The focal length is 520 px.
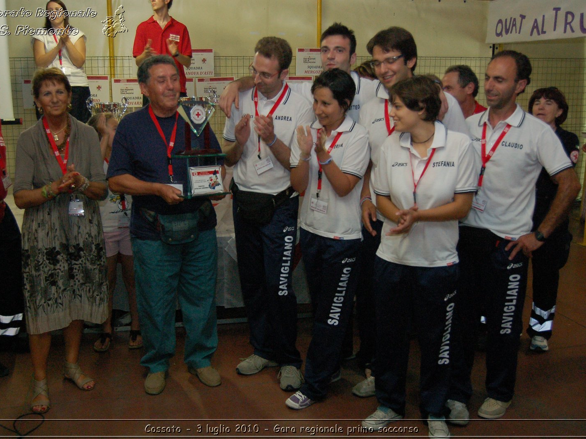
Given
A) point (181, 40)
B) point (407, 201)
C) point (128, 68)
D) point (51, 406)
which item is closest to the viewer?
point (407, 201)

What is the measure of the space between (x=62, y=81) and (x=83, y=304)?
123 centimetres

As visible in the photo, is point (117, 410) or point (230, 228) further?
point (230, 228)

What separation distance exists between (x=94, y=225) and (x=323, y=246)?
1.30 meters

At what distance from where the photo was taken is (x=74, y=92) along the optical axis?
5.17 metres

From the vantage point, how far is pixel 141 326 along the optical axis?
300 centimetres

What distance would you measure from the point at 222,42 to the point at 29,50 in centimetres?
233

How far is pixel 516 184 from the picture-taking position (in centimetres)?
257

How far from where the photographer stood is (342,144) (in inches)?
104

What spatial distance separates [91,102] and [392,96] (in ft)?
12.8

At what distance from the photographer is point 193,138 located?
2854 millimetres

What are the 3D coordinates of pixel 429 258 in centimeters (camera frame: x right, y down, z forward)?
(62, 17, 239)

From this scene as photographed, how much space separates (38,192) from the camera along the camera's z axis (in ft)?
8.87

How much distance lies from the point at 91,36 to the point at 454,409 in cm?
594

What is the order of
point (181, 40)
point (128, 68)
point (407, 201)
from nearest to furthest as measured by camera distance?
point (407, 201), point (181, 40), point (128, 68)

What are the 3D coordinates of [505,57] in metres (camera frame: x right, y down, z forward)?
(1.05, -0.80, 2.61)

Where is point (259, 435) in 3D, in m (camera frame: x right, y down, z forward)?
(-0.17, 1.07, 2.58)

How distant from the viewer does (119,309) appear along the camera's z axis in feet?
12.5

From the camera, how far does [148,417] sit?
8.95 feet

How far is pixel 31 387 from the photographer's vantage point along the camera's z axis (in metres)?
3.03

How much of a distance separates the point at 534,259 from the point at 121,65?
5.25 m

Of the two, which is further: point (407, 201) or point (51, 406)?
point (51, 406)

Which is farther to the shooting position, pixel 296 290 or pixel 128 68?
pixel 128 68
